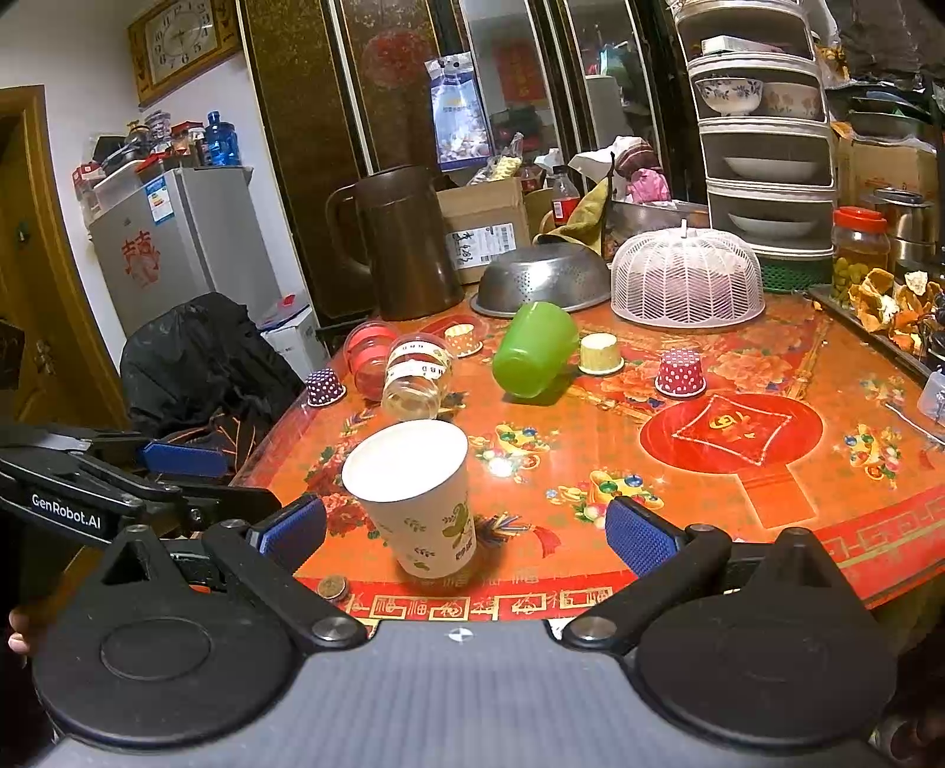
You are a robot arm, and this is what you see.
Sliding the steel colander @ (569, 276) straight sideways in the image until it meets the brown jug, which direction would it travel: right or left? left
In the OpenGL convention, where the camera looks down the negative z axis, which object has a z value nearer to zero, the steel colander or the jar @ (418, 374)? the jar
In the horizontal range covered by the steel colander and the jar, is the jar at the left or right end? left
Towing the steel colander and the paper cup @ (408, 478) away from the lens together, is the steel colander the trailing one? no
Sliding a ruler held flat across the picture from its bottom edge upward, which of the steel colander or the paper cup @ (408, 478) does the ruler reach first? the paper cup
